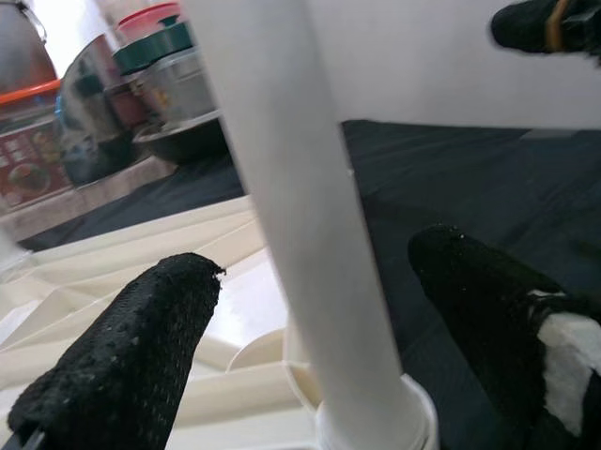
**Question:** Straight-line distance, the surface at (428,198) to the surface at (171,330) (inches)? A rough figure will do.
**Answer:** 15

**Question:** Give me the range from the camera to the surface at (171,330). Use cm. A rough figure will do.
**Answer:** 7

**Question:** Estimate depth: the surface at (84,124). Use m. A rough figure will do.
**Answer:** 1.07

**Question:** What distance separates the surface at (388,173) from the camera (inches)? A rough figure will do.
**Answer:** 20

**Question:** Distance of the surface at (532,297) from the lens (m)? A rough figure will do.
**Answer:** 0.06

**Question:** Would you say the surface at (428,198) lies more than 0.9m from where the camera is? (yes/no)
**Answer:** No

